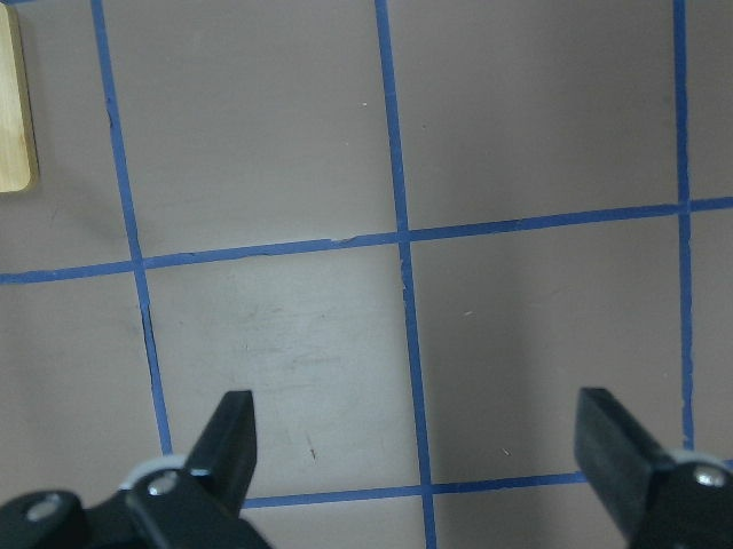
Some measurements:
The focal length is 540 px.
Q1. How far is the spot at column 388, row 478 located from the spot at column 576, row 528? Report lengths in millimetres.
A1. 181

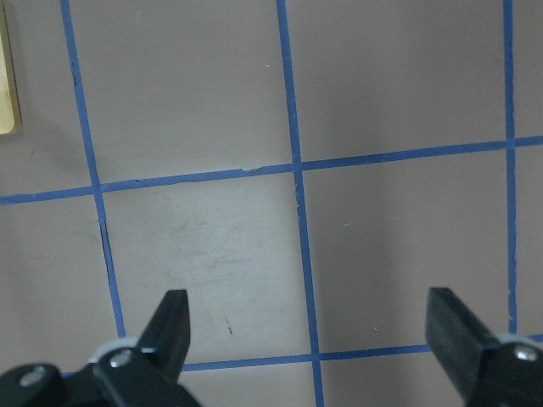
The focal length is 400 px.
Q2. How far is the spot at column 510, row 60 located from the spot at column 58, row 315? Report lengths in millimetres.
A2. 606

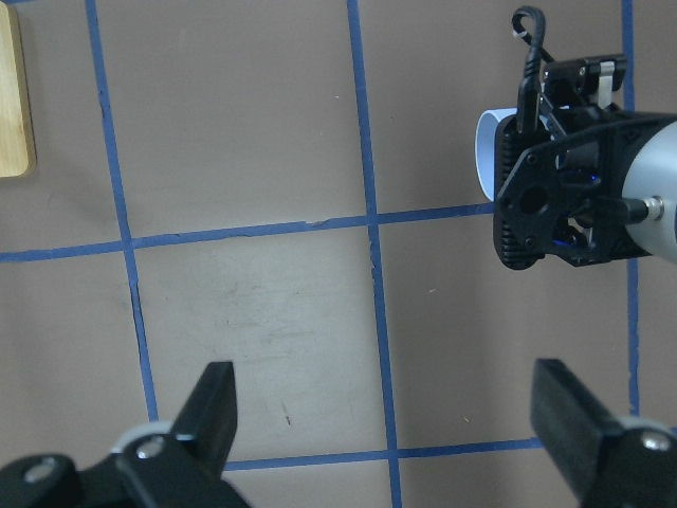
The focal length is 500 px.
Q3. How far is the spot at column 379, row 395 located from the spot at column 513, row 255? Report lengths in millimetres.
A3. 265

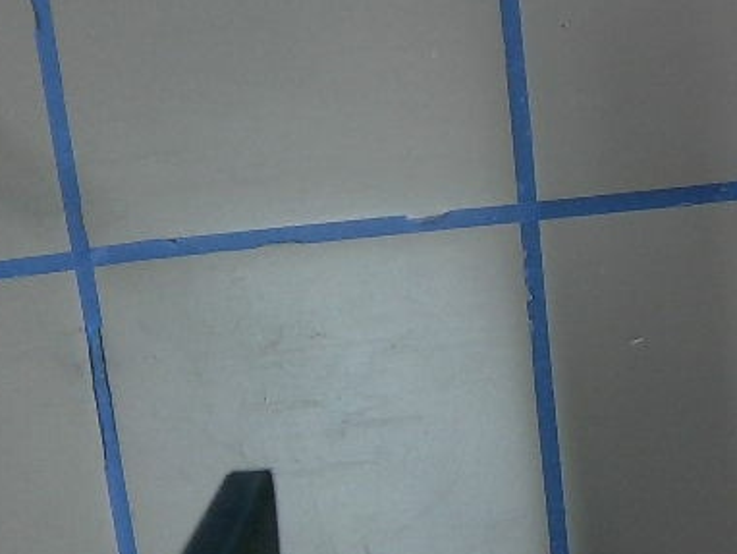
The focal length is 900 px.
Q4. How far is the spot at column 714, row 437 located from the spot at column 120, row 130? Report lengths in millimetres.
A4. 351

